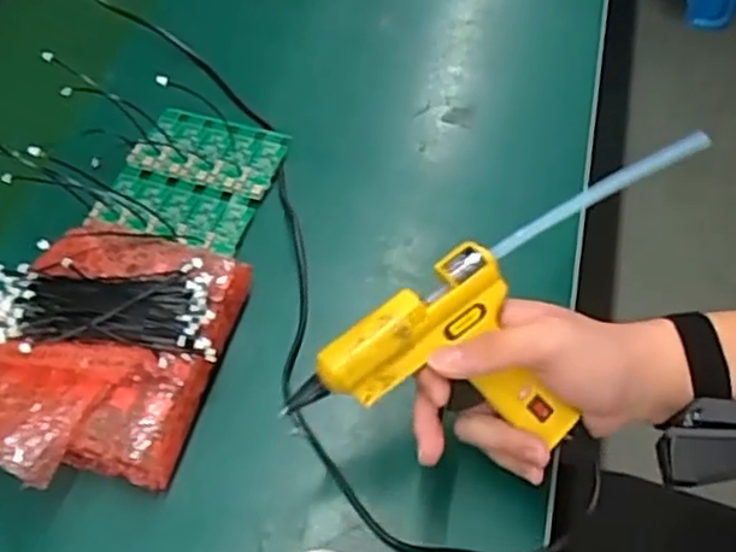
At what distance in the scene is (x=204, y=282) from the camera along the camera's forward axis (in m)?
0.529

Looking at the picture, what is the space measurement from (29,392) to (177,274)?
11.8cm

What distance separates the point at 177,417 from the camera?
1.659ft

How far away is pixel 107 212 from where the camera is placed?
0.610 m

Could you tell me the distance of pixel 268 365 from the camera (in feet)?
1.846

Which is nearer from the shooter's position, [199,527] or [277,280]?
[199,527]

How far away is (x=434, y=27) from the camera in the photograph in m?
0.758

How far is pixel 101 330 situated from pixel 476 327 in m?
0.242

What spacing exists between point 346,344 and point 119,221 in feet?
0.859

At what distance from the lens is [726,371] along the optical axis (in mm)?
454

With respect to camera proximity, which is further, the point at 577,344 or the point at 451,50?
the point at 451,50

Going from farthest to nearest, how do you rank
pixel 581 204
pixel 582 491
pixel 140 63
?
pixel 140 63
pixel 582 491
pixel 581 204

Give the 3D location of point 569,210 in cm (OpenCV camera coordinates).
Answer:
(12.4, -4.1, 48.5)

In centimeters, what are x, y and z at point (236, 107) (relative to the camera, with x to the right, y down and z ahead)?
(-11.6, -14.9, 68.8)

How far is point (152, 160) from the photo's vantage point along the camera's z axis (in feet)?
2.109

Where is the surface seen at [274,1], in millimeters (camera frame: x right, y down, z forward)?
(-90, -264, 746)

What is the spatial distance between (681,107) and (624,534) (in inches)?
55.73

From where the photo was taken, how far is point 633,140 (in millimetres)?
1767

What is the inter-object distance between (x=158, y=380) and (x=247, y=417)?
0.067 meters

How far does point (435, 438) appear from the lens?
1.454 feet

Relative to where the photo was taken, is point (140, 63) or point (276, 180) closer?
point (276, 180)

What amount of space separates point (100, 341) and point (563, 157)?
1.425ft

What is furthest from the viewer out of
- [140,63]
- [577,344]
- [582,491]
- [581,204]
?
[140,63]
